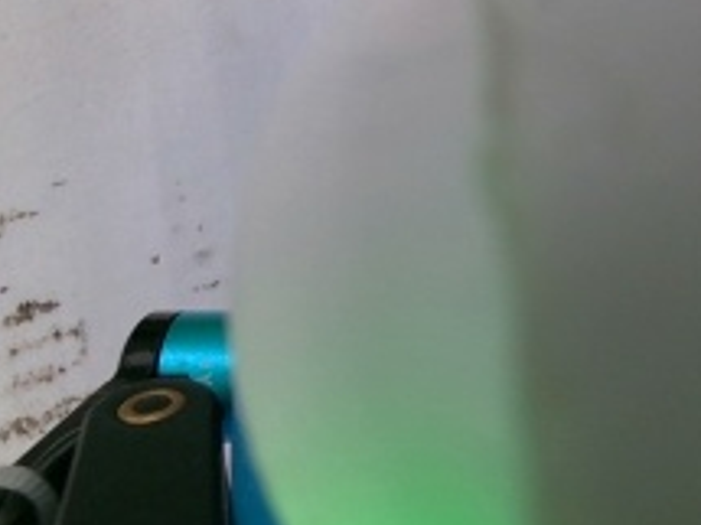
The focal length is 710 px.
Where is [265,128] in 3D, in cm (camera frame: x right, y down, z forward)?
(-2.7, -4.5, 24.7)

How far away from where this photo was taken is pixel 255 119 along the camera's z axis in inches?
9.83

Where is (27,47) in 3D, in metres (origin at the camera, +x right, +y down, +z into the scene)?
(-0.112, -0.077, 0.275)

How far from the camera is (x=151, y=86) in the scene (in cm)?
26.1

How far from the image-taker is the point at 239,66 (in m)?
0.26

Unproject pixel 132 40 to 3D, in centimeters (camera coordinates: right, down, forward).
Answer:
(-7.6, -7.9, 26.9)

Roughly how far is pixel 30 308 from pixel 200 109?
8.3 centimetres

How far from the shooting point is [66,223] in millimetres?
247

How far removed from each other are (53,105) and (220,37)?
0.200 feet

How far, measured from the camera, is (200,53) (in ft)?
0.86

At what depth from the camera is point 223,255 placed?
234 millimetres

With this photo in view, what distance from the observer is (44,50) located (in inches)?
10.74

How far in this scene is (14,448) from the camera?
22.4cm

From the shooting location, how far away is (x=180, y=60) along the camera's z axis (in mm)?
263
